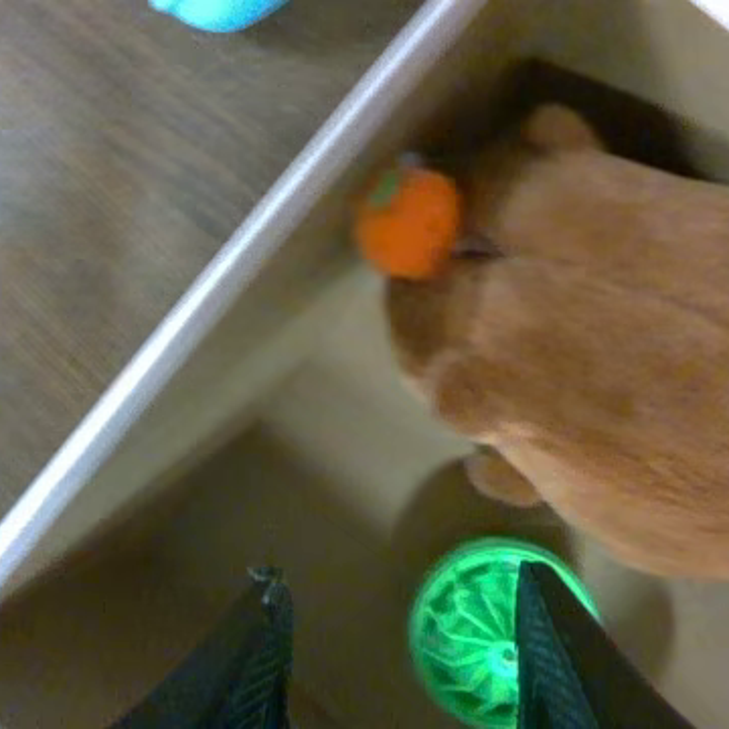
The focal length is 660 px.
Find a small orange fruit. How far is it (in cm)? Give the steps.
Location: (412, 211)
Endpoints: (399, 275), (417, 168)
Apparent span = sqrt((417 - 399)**2 + (275 - 168)**2) = 109 px
Actual span ~ 2.1 cm
Depth = focal length * actual span / apparent span = 660 * 2.1 / 109 = 12.7 cm
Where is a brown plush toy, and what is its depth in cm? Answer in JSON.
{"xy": [667, 355], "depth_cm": 10.4}
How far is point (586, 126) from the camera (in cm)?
13.2
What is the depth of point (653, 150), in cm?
15.1
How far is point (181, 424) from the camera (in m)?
0.159
